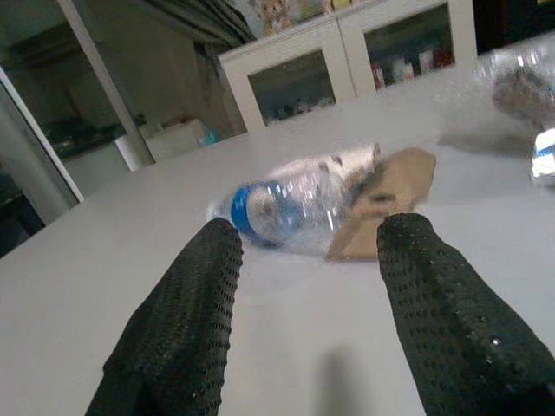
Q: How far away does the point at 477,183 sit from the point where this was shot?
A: 262 millimetres
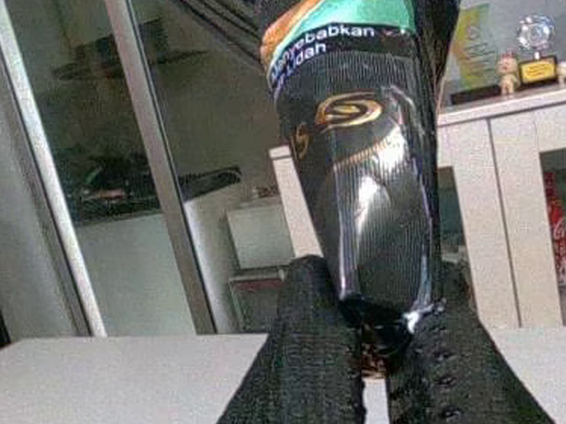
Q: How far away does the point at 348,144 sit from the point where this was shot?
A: 109 millimetres
